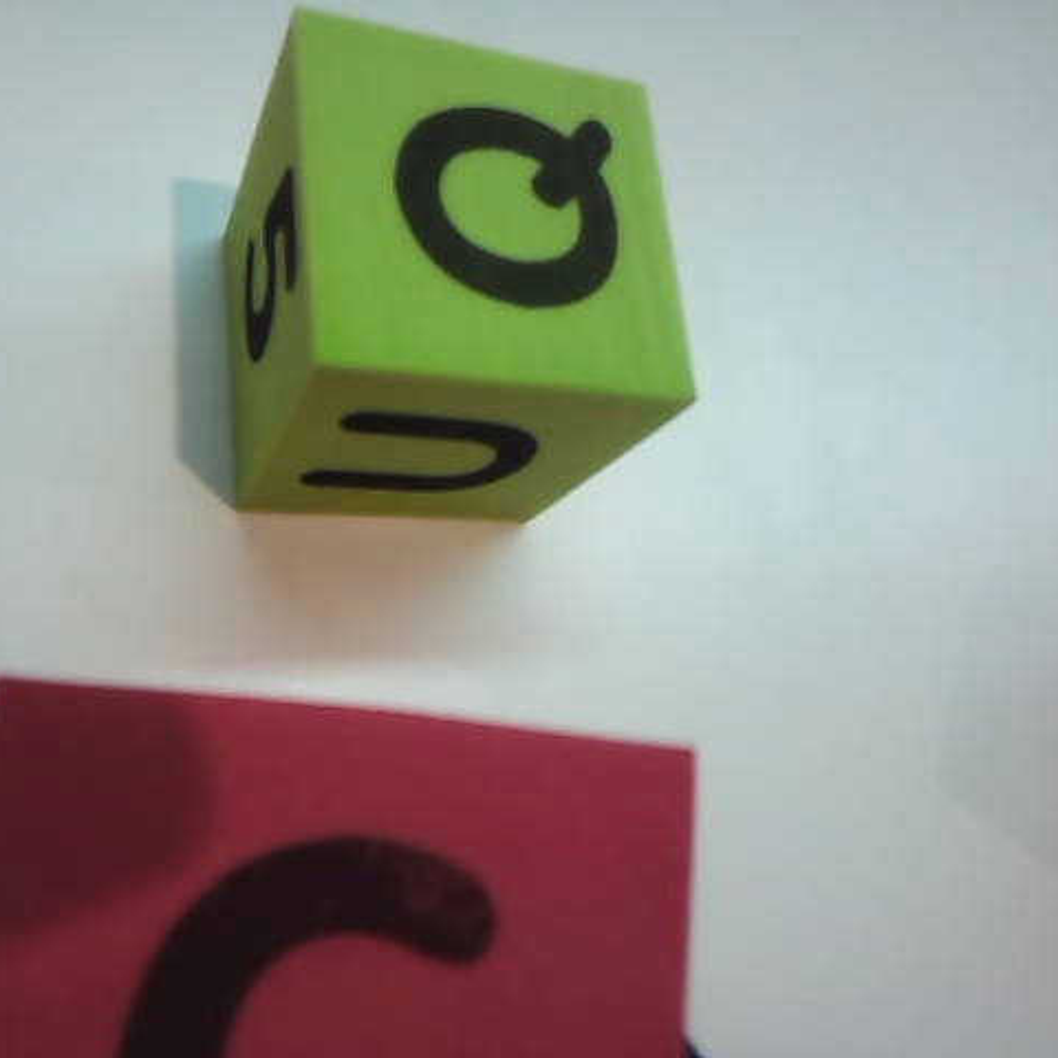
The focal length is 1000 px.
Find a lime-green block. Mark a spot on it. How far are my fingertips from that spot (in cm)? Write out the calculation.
Where the fingertips would meet: at (333, 933), depth ≈ 9.5 cm
Lime-green block: at (459, 331), depth ≈ 11.9 cm
Ahead = object depth − fingertip depth = 11.9 − 9.5 = 2.4 cm
Right of the fingertips ≈ 1.3 cm
Down from the fingertips ≈ -6.2 cm
Distance = √(ahead² + right² + down²) = √(2.4² + 1.3² + (-6.2)²) = 6.8 cm
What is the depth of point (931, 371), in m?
0.225
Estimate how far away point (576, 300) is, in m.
0.127
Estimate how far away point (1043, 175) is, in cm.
26.5
